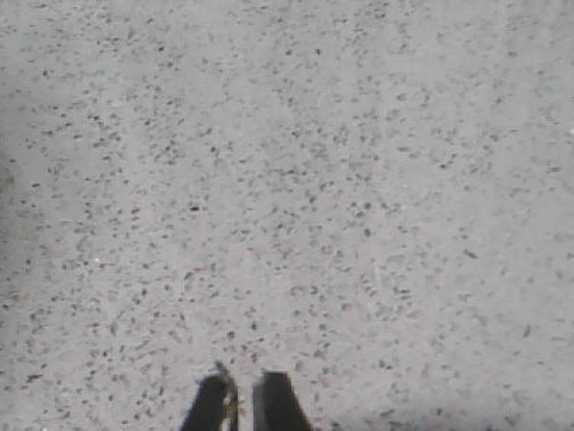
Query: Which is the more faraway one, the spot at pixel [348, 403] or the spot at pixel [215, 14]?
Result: The spot at pixel [215, 14]
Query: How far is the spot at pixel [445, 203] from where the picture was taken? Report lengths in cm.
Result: 22.9 cm
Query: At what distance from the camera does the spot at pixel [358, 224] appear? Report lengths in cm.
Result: 22.6 cm
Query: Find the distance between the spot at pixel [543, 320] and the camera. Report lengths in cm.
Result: 20.3 cm
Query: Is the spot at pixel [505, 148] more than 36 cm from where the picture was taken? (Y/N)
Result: N
